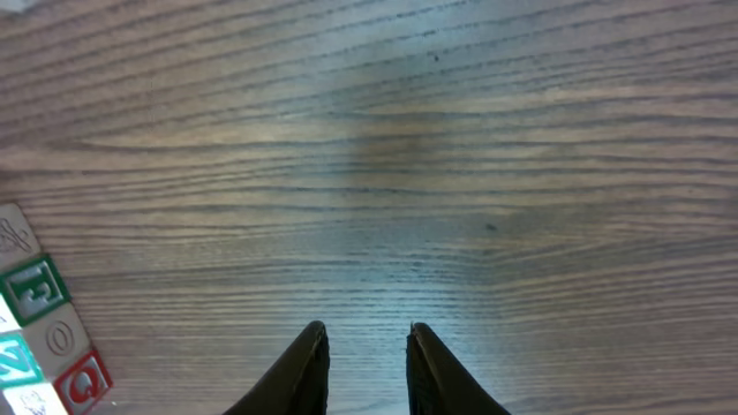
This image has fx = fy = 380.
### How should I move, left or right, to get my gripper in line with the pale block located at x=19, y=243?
To center on the pale block located at x=19, y=243, the arm must translate left.

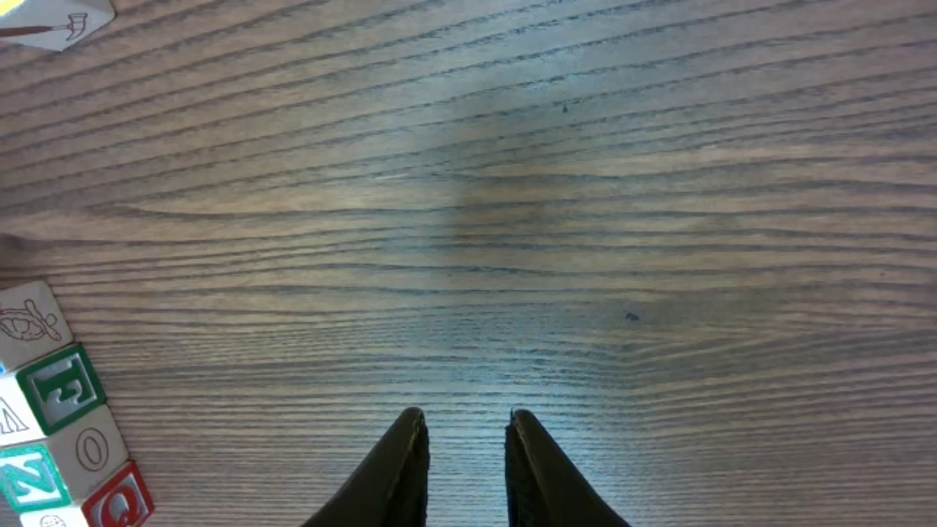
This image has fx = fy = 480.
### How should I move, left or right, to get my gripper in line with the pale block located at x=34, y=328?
To center on the pale block located at x=34, y=328, the arm must translate left.

